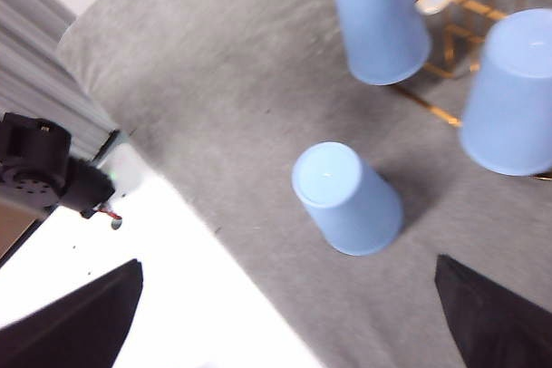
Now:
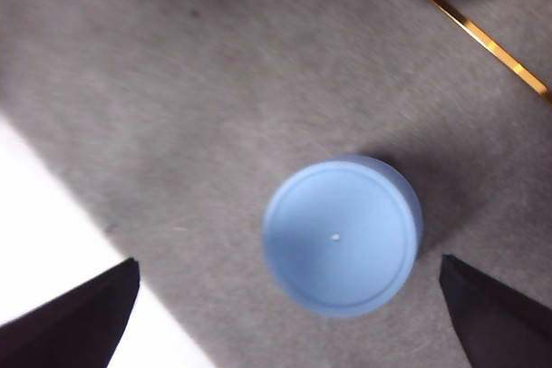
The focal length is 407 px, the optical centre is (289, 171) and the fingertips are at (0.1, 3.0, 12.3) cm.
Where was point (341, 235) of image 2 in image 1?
[330, 173]
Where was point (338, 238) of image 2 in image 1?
[329, 175]
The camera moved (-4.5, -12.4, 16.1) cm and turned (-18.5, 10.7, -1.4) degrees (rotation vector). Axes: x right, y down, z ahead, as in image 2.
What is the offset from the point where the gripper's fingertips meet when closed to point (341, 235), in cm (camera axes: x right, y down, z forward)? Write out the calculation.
Same point in image 1: (330, 173)
Lens distortion: small
With the camera's turn undone = (330, 173) rotated by (18.5, -10.7, 1.4) degrees = (255, 37)
Shift in y = 37 - 235 = -198 px
Pixels from centre = 37 - 171 = -134 px
Depth = (focal length × move down - pixels from centre × move ahead) / shift = (407 × (-12.4) - (-134) × 16.1) / (-198) = (-5046.8 - (-2157.4)) / (-198) = -2889.4 / (-198) = 14.6 cm
Right of the camera = (x - centre x) × depth / focal length = (341 - 289) × 14.6 / 407 = 1.9 cm
Down from the camera = (y - centre y) × depth / focal length = (235 - 171) × 14.6 / 407 = 2.3 cm
Offset = (right, down, depth) - fingertips = (1.9, 2.3, 14.6) - (0.1, 3.0, 12.3) = (1.8, -0.7, 2.3) cm
Would closing now pinch that exact spot? no
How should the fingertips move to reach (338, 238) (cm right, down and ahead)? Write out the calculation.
Same point in image 1: (329, 175)
Lens distortion: small
With the camera's turn undone = (329, 175) rotated by (18.5, -10.7, 1.4) degrees = (254, 39)
Shift in y = 39 - 238 = -199 px
Pixels from centre = 39 - 171 = -132 px
Depth = (focal length × move down - pixels from centre × move ahead) / shift = (407 × (-12.4) - (-132) × 16.1) / (-199) = (-5046.8 - (-2125.2)) / (-199) = -2921.6 / (-199) = 14.7 cm
Right of the camera = (x - centre x) × depth / focal length = (338 - 289) × 14.7 / 407 = 1.8 cm
Down from the camera = (y - centre y) × depth / focal length = (238 - 171) × 14.7 / 407 = 2.4 cm
Offset = (right, down, depth) - fingertips = (1.8, 2.4, 14.7) - (0.1, 3.0, 12.3) = (1.7, -0.6, 2.4) cm
Would closing now pinch that exact spot? no
